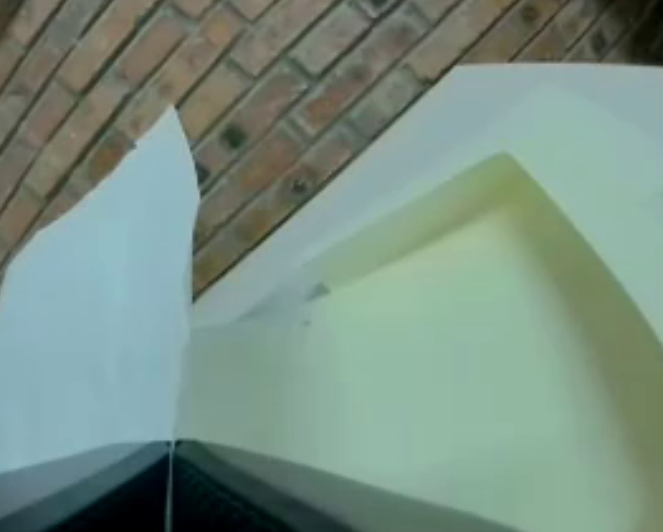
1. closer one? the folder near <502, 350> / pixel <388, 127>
The folder near <502, 350> is the nearer one.
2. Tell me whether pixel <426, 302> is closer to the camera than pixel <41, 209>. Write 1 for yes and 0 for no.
1
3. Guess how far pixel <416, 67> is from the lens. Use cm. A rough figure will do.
About 54 centimeters.
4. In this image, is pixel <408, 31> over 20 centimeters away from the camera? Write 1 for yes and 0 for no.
1
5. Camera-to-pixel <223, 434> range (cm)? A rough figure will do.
It's about 32 centimeters away.
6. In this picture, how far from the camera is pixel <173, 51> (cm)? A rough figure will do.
It's 45 centimeters away.
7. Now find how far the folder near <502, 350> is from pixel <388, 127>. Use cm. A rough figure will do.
That's roughly 42 centimeters.
